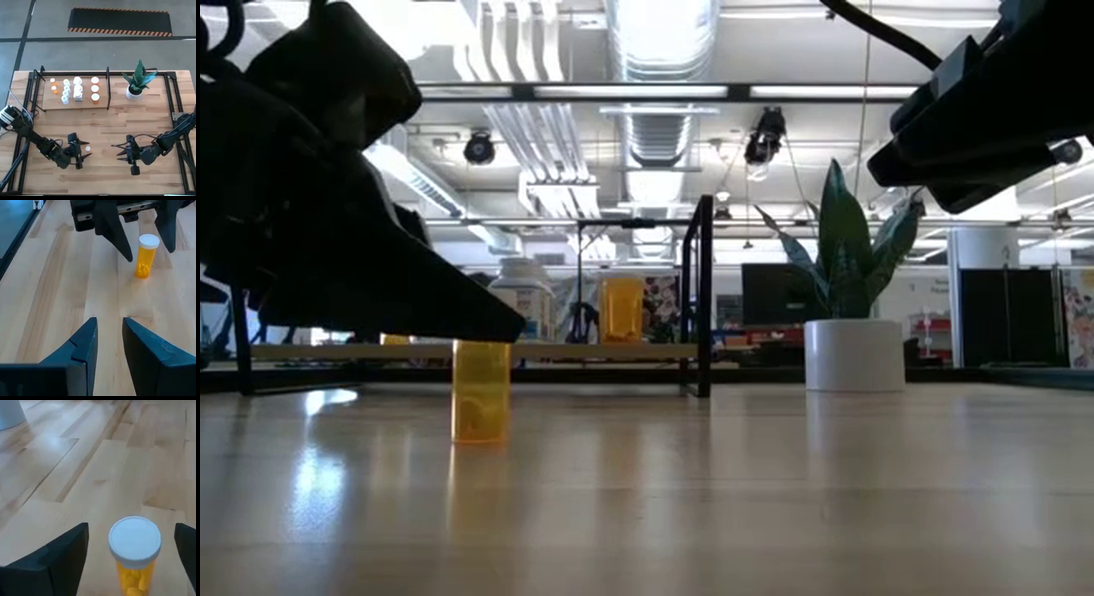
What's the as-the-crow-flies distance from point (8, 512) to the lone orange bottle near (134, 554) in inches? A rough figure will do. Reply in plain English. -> Around 7 inches.
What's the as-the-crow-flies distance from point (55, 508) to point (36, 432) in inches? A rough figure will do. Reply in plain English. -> Around 9 inches.
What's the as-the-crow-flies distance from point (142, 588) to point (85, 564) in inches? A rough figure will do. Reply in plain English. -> Around 2 inches.
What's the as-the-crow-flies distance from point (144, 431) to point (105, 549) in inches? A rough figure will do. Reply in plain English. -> Around 9 inches.
